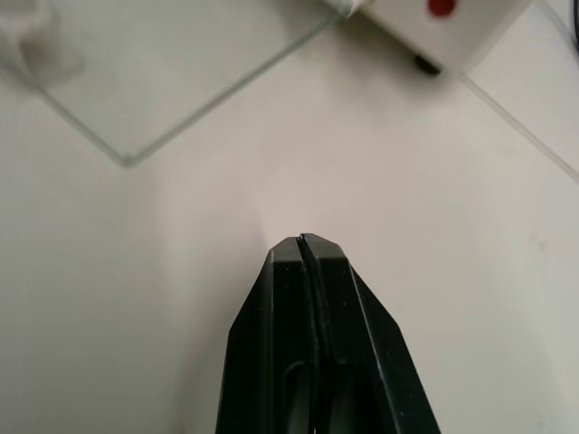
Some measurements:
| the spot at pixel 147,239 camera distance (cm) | 11.8 |
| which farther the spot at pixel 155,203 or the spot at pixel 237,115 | spot at pixel 237,115 |
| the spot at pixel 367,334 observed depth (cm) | 6.1 |
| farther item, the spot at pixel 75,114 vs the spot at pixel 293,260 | spot at pixel 75,114 |
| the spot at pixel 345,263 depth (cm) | 7.4 |
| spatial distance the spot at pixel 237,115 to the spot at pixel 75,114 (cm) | 6.2 |
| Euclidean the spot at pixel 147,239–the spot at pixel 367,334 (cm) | 8.4 |
